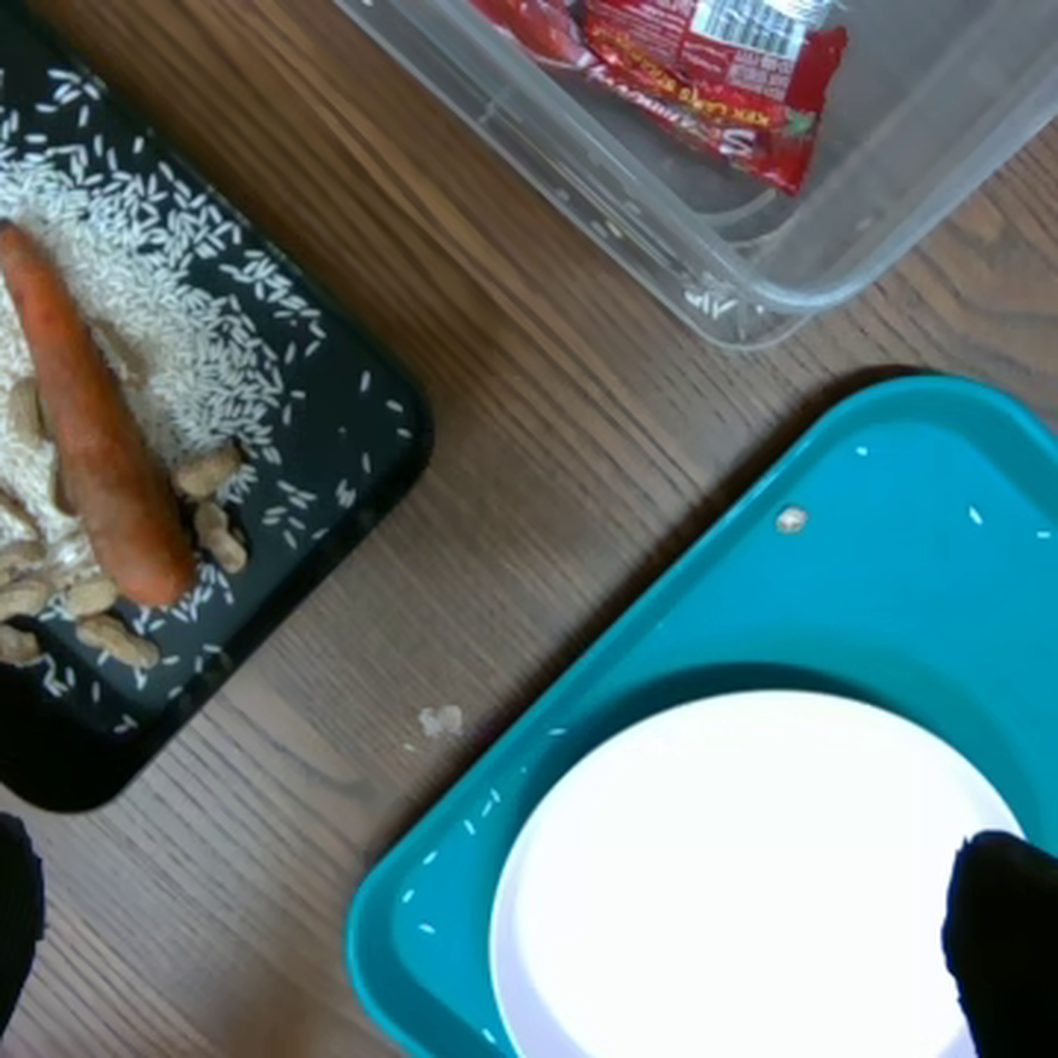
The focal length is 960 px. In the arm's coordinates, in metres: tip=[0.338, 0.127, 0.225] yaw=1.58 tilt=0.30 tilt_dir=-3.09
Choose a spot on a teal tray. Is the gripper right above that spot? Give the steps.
Teal tray: pixel (974, 601)
Where the gripper would land: (506, 526)
Offset right in the picture ≈ 0.157 m
Offset up in the picture ≈ -0.022 m
Picture right, in the arm's axes = (cos(yaw), sin(yaw)) = (cos(1.58), sin(1.58)) = (-0.009, 1.000)
Picture up, in the arm's axes = (-sin(yaw), cos(yaw)) = (-1.000, -0.009)
Move = offset right × picture right + offset up × picture up = 0.157 × (-0.009, 1.000) + (-0.022) × (-1.000, -0.009) = (0.021, 0.157) m
New position = tip + move = (0.338, 0.127) + (0.021, 0.157) = (0.359, 0.284) m
Length of the move = √(0.021² + 0.157²) = 0.158 m
Lined up (within 0.02 m)? 0.158 ≥ 0.02, so no
